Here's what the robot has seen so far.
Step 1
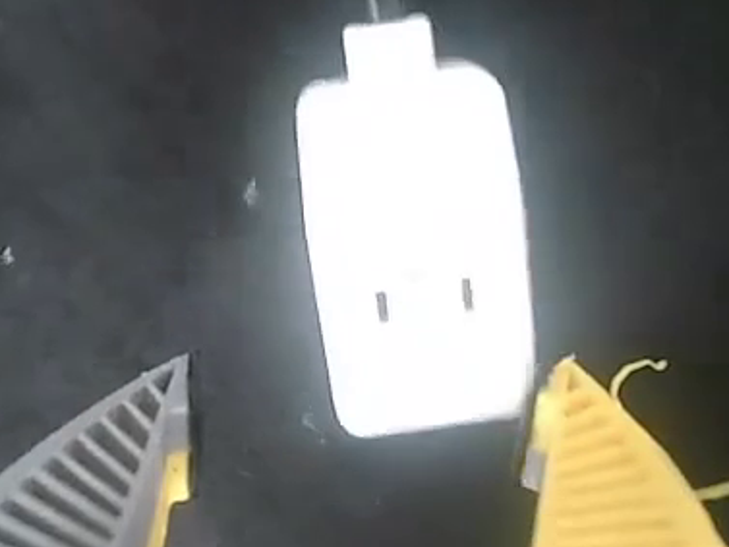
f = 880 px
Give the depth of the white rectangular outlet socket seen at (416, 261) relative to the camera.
12.5 centimetres.

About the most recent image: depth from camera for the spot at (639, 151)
14.3 centimetres.

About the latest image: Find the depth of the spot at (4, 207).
13.7 centimetres.

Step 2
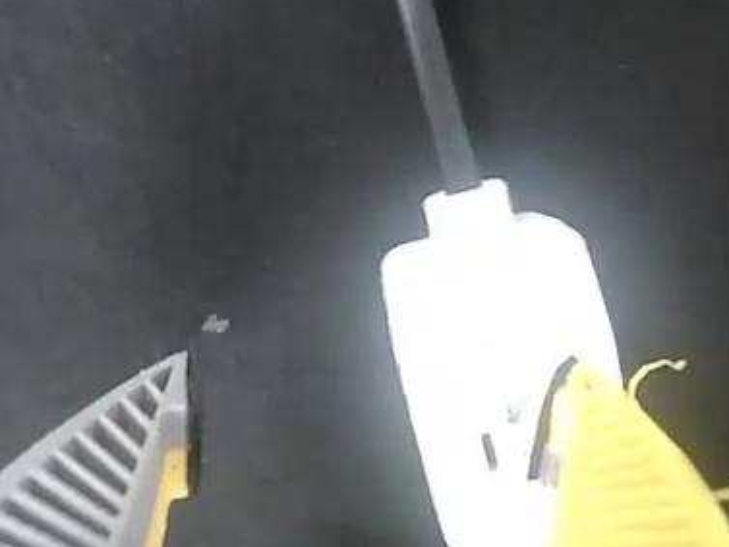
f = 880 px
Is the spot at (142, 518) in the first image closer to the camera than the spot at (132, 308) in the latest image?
Yes.

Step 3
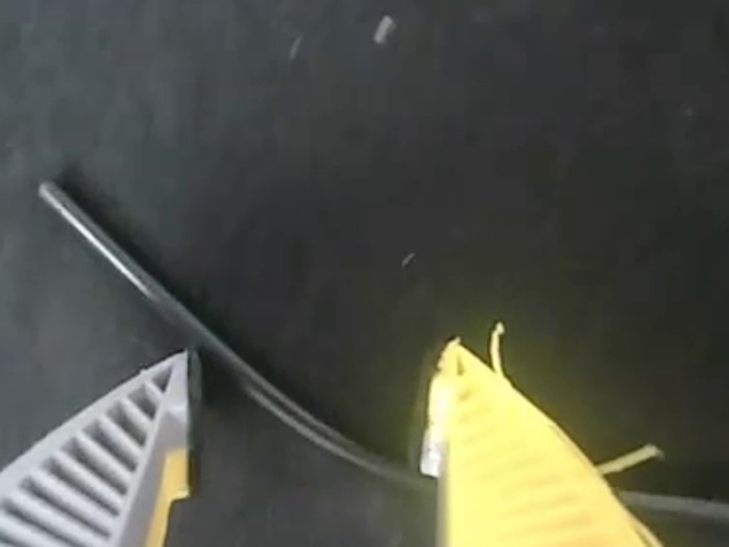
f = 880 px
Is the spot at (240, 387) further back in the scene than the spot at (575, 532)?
Yes.

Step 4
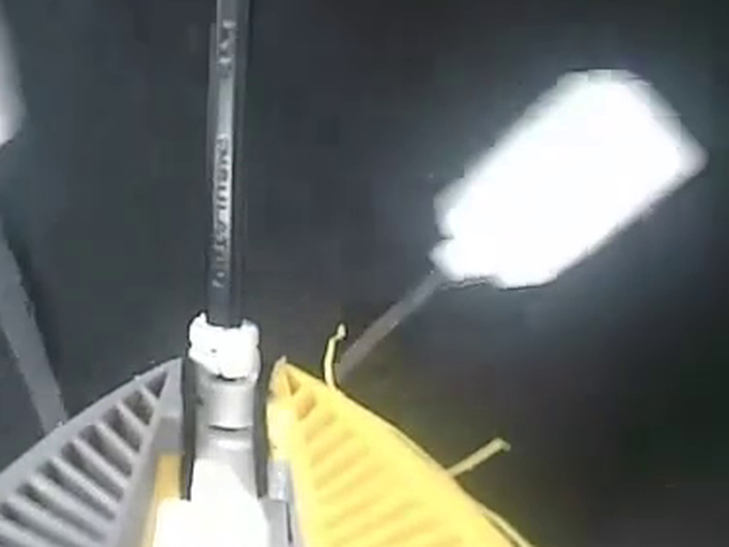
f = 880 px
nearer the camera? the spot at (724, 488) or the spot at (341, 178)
The spot at (341, 178).

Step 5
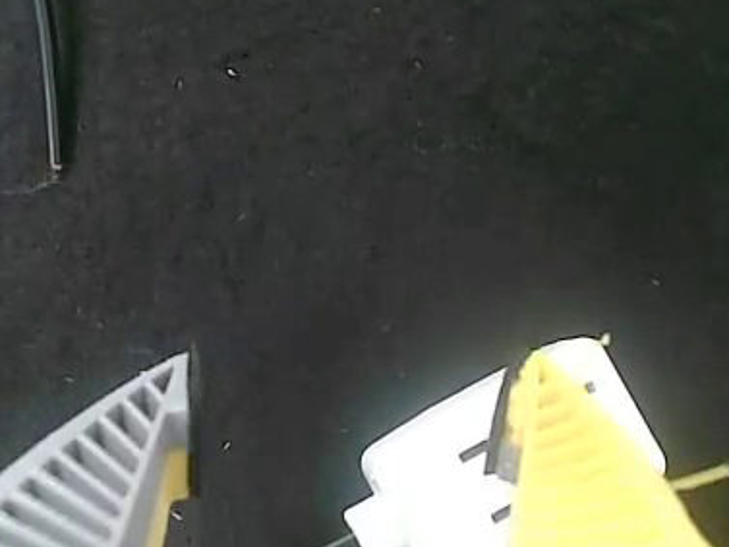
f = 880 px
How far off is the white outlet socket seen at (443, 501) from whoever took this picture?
15.8 centimetres.

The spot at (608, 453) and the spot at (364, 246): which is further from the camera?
The spot at (364, 246).

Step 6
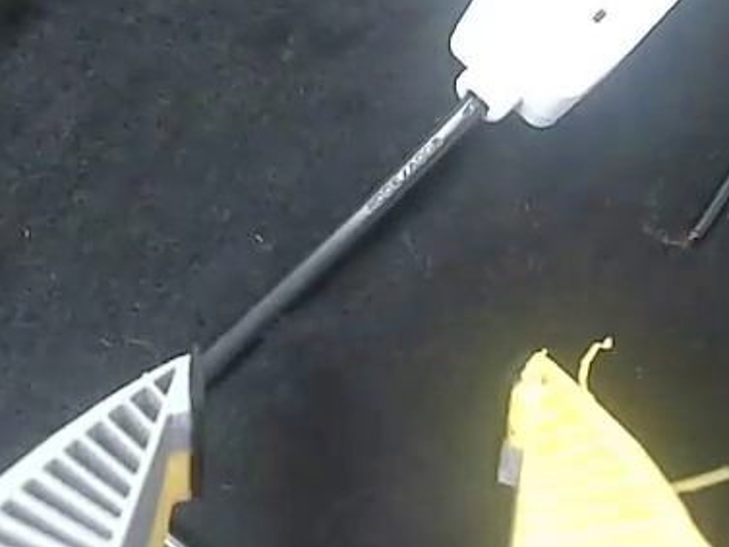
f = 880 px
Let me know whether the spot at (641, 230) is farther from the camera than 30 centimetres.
No.

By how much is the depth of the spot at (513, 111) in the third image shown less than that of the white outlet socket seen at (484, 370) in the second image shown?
3.5 centimetres.

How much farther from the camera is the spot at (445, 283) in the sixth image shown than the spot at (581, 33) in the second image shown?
3.5 centimetres.

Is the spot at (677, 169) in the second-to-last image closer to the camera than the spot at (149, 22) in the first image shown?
No.

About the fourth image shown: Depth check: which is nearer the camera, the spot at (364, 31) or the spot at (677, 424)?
The spot at (364, 31).

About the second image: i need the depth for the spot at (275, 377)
14.7 centimetres.

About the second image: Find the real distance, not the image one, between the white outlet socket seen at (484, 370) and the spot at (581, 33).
5.4 centimetres.

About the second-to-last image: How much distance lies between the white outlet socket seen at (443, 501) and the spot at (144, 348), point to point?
6.4 centimetres.

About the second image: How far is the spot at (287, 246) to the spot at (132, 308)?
2.8 centimetres.

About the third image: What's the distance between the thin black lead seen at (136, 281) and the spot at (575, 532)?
5.8 centimetres.

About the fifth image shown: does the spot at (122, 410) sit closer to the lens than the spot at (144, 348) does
Yes.

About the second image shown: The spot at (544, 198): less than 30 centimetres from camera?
Yes.

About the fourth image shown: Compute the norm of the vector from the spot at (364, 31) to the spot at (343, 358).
8.9 centimetres.

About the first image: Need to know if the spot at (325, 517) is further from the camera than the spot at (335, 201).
Yes.

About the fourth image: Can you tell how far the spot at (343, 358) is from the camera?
24.8 centimetres.

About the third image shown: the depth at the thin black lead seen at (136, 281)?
10.9 centimetres.

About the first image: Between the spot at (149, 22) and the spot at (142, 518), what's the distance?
7.3 centimetres.

